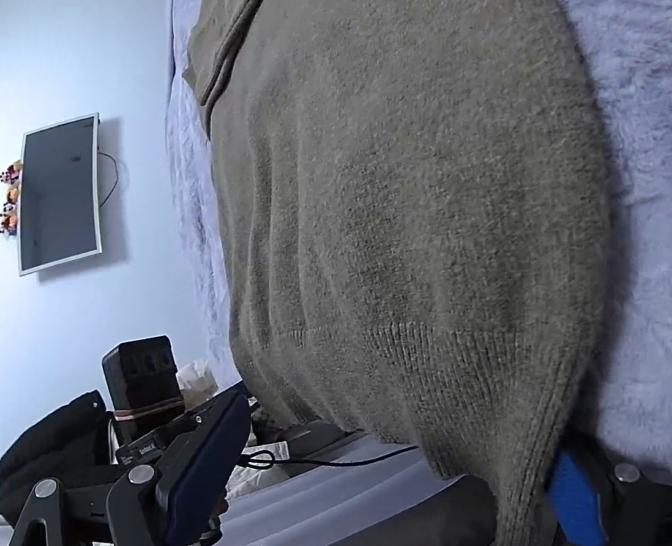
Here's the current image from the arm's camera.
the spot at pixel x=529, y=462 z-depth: 8 centimeters
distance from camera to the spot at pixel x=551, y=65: 7 centimeters
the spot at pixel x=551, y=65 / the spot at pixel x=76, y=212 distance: 186 centimeters
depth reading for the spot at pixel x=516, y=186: 8 centimeters
